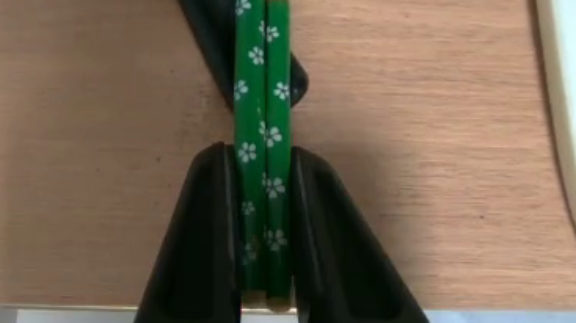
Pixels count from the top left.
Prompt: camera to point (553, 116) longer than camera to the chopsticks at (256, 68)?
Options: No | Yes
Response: Yes

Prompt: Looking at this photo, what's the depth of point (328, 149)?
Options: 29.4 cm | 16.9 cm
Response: 16.9 cm

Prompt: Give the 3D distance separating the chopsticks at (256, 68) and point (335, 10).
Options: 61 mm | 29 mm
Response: 61 mm

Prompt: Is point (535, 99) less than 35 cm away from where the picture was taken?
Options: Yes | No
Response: Yes

